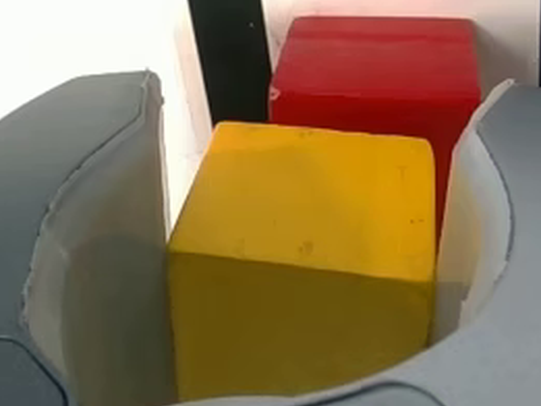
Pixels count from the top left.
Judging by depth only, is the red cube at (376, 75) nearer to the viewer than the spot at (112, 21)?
Yes.
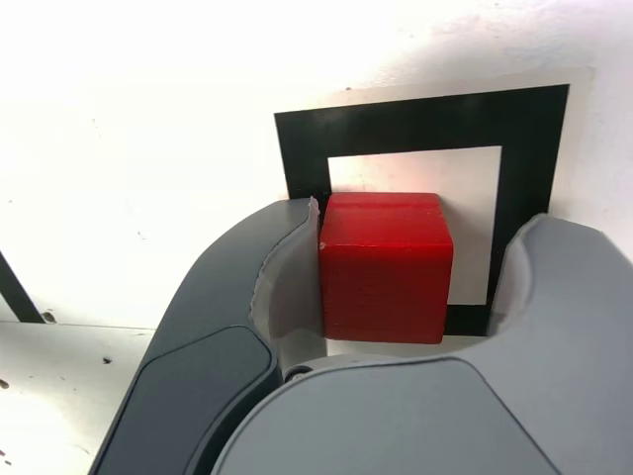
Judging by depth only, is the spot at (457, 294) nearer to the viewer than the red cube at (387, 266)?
No.
